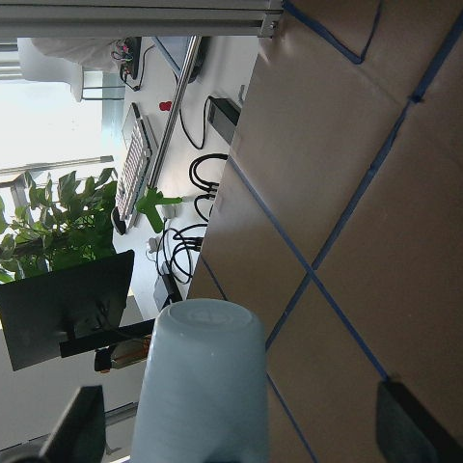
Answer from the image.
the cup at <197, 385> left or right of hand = left
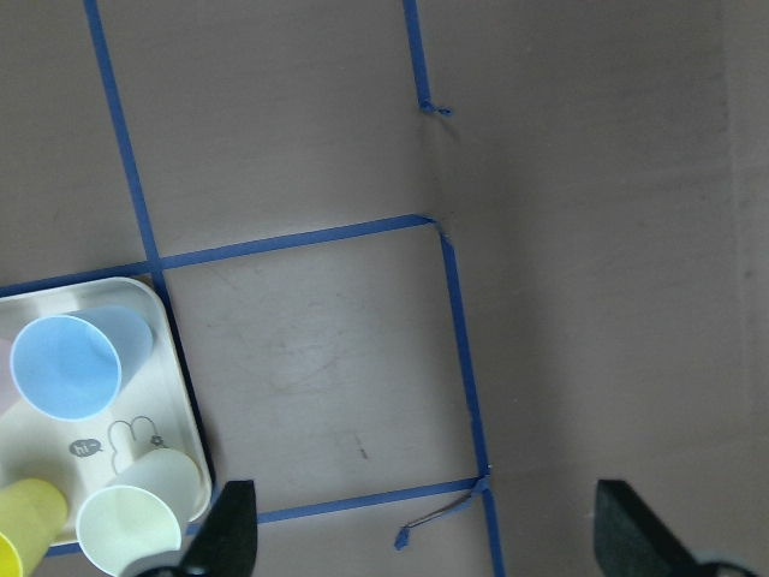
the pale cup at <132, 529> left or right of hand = left
